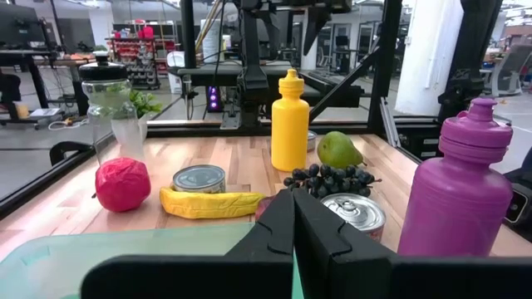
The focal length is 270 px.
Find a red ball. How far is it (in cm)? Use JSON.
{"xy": [122, 177], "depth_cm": 38.0}
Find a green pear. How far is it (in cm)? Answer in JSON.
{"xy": [338, 154], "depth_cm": 52.5}
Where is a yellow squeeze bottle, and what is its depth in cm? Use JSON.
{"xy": [288, 107], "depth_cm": 49.4}
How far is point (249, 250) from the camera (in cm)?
6.0
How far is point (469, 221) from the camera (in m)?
0.216
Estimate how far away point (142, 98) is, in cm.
65.5
